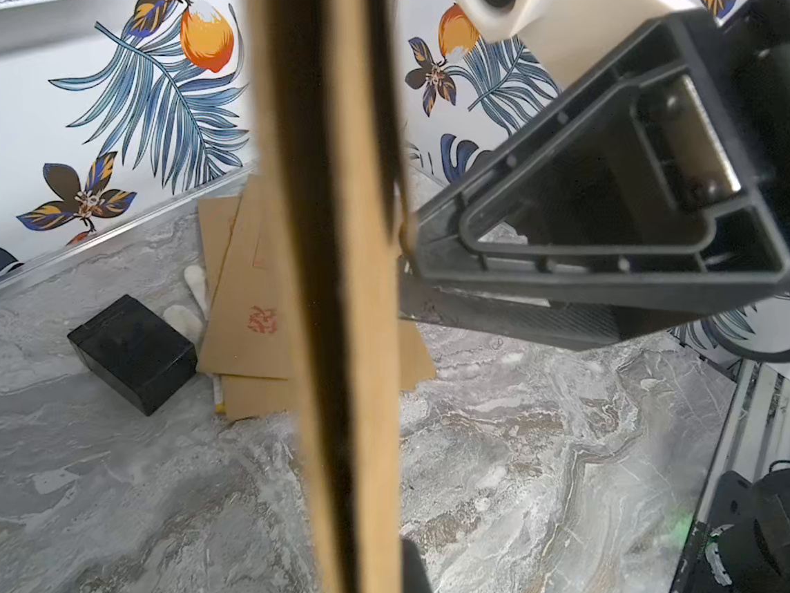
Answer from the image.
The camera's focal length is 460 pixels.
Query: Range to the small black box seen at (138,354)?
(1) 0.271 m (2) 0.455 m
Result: 2
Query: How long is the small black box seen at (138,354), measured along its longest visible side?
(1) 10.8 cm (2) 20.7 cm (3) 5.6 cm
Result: 1
